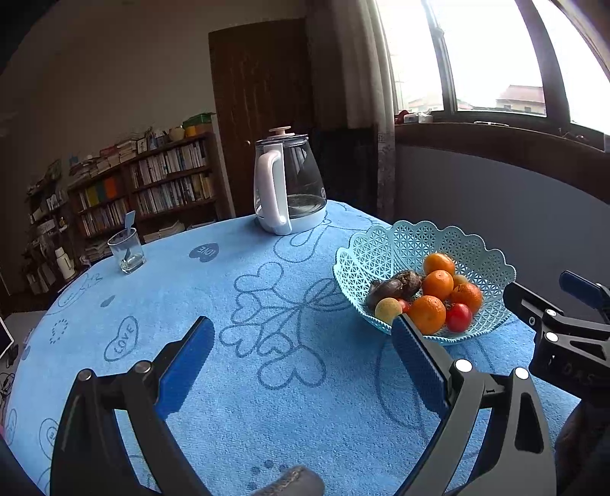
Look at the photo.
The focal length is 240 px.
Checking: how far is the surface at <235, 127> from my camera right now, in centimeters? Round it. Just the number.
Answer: 171
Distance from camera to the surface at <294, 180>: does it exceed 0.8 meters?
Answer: no
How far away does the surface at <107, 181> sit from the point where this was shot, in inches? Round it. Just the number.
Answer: 59
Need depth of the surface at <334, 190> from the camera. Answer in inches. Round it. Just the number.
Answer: 58
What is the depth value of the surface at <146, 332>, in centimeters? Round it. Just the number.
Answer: 25
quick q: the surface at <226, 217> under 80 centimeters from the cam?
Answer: no
